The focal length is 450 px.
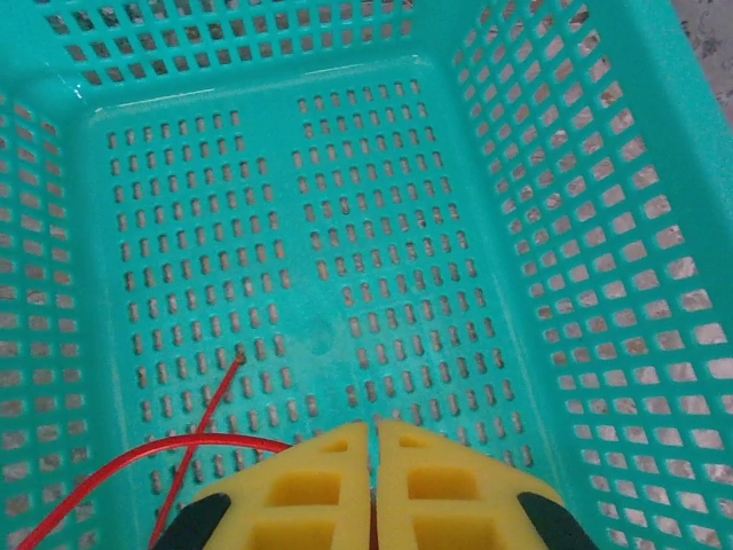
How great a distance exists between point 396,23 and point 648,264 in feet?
0.557

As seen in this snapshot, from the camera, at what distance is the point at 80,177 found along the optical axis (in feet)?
0.702

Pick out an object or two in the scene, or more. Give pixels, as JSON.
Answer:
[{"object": "single thin red cable", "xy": [195, 438]}]

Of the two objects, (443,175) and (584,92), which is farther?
(443,175)

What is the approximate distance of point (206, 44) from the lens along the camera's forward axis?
213 millimetres

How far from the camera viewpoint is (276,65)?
231 millimetres

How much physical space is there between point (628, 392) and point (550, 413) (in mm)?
45

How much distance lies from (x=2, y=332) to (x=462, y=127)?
0.219m

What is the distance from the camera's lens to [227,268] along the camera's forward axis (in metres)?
0.216

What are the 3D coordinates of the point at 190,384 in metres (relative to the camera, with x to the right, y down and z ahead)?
(-0.080, 0.049, 0.200)

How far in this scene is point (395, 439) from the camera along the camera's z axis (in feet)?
0.270

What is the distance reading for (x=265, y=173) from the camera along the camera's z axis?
0.226 meters

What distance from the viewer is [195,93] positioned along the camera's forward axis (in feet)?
0.756

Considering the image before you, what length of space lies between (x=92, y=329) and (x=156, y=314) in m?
0.027

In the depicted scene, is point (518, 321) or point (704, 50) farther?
point (704, 50)

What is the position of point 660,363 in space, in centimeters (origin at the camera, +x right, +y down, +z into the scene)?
(10.0, 3.0, 15.1)

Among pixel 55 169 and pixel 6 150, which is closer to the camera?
pixel 6 150

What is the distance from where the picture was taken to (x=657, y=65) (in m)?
0.137
